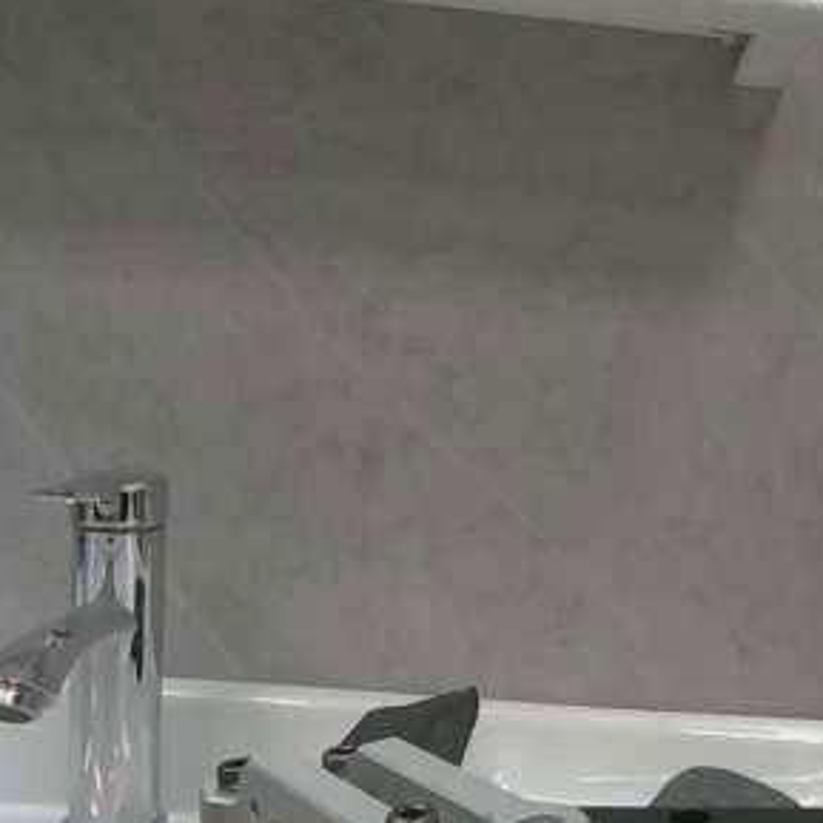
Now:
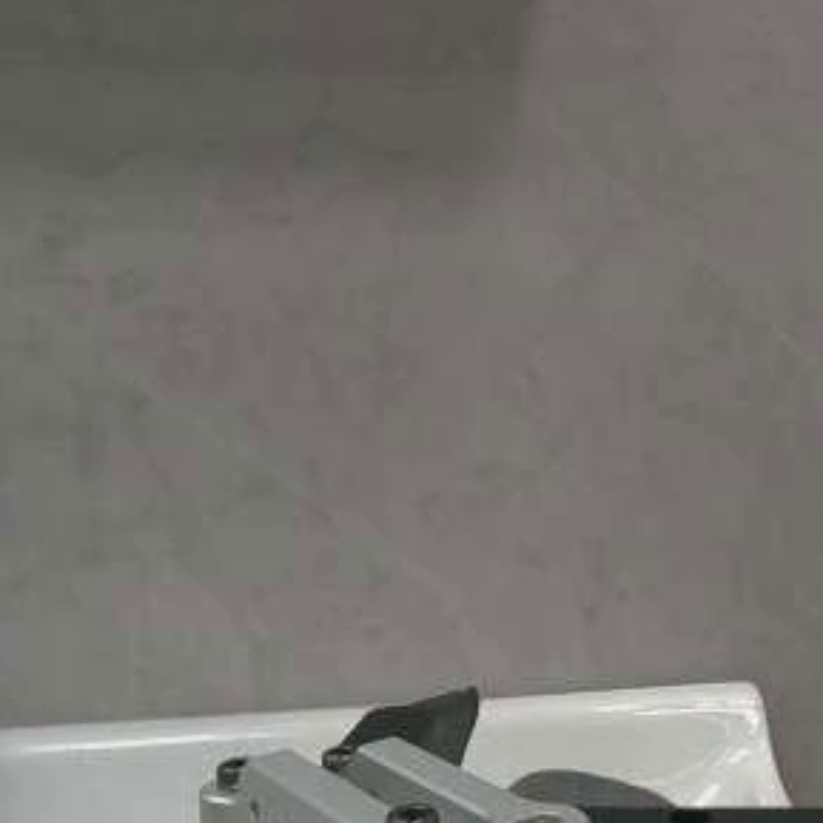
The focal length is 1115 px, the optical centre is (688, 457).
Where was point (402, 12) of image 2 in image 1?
[655, 160]
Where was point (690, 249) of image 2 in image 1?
out of view
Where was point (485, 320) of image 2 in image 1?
[688, 402]
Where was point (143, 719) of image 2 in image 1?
[377, 691]
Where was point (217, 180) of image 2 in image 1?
[498, 273]
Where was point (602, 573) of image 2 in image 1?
[756, 618]
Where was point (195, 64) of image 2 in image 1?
[494, 184]
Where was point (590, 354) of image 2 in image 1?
[768, 438]
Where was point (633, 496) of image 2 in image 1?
[789, 558]
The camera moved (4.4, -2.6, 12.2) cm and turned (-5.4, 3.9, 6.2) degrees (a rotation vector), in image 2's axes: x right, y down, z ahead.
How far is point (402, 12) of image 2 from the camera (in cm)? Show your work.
Match in image 1: (655, 160)
Lens distortion: small
Corrected for the turn = (655, 160) rotated by (5.4, -3.9, -6.2) degrees = (538, 52)
Shift in x = 538 − 402 = 136 px
Pixels from centre = 538 − 688 = -150 px
Depth = (focal length × move right − pixels from centre × move ahead) ÷ shift = (1115 × 4.4 − (-150) × 12.2) ÷ 136 = (4906 − (-1830)) ÷ 136 = 6736 ÷ 136 = 49.5 cm
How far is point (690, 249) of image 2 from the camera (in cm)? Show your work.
Match in image 1: out of view, so can't triangulate
Depth ≈ 52.7 cm
